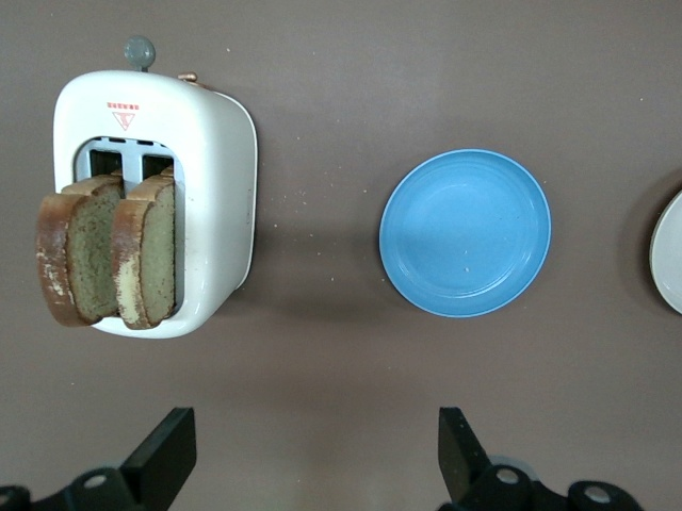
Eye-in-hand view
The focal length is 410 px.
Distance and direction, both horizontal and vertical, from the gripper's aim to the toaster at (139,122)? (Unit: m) left: 0.146 m / up: 0.153 m
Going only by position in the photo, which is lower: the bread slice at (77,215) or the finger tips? the finger tips
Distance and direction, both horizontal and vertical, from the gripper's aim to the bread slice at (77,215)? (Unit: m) left: 0.169 m / up: 0.082 m
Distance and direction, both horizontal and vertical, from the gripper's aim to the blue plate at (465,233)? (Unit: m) right: 0.154 m / up: 0.064 m
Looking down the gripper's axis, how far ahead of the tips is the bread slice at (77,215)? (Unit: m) approx. 0.118 m
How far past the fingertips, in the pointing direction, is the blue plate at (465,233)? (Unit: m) approx. 0.336 m
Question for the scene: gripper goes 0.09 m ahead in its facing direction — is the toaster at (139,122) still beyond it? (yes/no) yes
